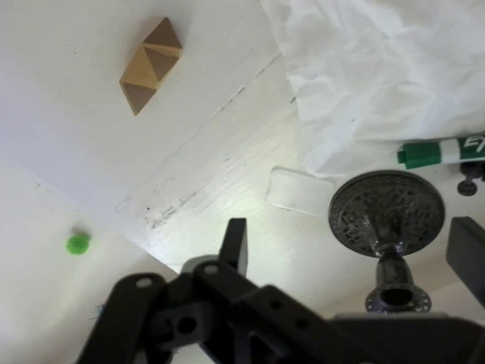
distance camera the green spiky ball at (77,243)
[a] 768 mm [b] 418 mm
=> [a] 768 mm
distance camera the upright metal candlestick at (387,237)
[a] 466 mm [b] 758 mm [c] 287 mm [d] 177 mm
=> [c] 287 mm
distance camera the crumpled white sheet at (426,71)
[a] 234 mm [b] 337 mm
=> [a] 234 mm
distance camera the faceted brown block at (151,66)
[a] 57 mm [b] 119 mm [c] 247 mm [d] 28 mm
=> [c] 247 mm
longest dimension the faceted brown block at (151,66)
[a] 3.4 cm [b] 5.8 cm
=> [b] 5.8 cm
